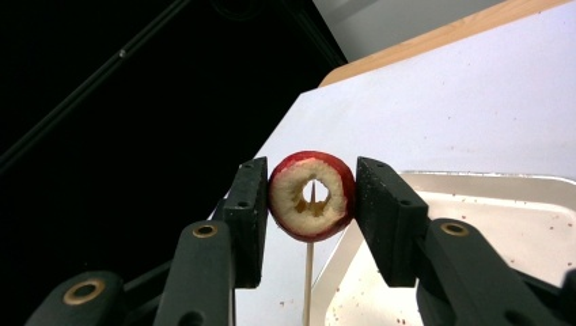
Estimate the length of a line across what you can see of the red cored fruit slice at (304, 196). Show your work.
True span ≈ 2.5 cm
Edge pixels: (269, 196), (353, 196)
Span in the image = 353 - 269 = 84 px
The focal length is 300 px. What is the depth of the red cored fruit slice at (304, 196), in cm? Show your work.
Depth = focal length × true span / span in the image = 300 × 2.5 / 84 = 8.9 cm
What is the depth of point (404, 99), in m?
0.349
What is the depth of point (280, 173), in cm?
8.4
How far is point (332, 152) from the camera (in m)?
0.384
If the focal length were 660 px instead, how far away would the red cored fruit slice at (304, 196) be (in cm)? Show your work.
Depth = focal length × true span / span in the image = 660 × 2.5 / 84 = 19.6 cm
